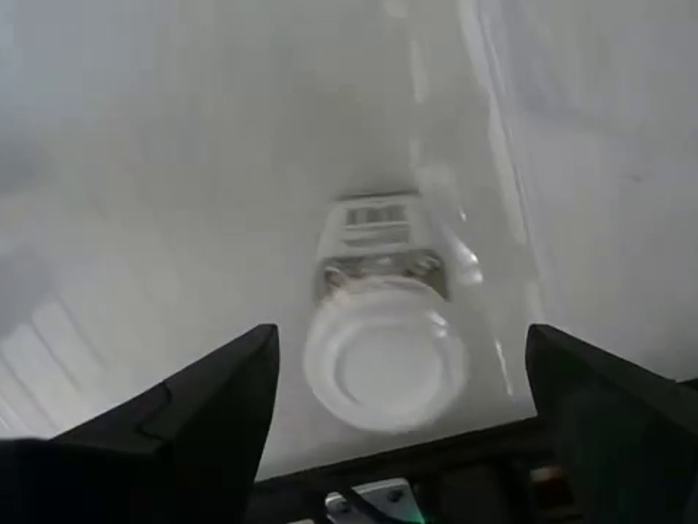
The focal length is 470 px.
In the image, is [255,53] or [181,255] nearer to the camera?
[255,53]

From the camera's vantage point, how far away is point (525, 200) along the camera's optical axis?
217 millimetres

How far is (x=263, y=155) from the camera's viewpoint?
21.3cm

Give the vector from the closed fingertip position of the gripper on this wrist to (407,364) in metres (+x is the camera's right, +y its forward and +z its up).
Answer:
(0.002, 0.019, -0.008)

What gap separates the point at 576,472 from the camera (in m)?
0.085

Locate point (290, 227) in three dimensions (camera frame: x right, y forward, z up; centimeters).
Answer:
(-2.8, 22.6, 1.6)

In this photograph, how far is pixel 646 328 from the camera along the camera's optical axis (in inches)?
9.52

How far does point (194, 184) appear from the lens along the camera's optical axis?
0.721 ft

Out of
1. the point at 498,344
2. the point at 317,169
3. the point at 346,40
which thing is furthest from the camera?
the point at 498,344

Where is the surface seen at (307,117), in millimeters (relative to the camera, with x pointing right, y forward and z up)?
(-18, 206, 63)

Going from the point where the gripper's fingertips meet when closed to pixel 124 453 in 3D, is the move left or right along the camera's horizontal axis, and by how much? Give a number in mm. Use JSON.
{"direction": "left", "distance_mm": 37}

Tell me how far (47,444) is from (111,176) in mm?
207

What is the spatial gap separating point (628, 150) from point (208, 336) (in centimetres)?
22.4

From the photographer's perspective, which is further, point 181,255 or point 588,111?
point 181,255

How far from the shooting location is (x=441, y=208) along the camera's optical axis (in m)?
0.220

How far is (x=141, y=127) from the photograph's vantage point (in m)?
0.210

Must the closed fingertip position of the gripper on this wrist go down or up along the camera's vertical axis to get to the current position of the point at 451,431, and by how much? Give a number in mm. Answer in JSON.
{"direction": "down", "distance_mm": 79}

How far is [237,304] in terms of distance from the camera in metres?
0.244

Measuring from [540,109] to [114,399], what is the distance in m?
0.270

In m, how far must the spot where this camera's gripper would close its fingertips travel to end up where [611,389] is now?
0.045

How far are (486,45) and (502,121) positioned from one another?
0.104 ft

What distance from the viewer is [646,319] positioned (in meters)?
0.240

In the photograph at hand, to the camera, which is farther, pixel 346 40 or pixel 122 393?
pixel 122 393

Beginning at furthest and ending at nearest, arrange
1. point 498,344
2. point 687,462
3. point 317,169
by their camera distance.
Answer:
point 498,344
point 317,169
point 687,462

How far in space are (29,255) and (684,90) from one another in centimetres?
31.2

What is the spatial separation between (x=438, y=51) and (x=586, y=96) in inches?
2.63

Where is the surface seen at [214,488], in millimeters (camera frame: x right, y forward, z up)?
(-20, 71, -34)
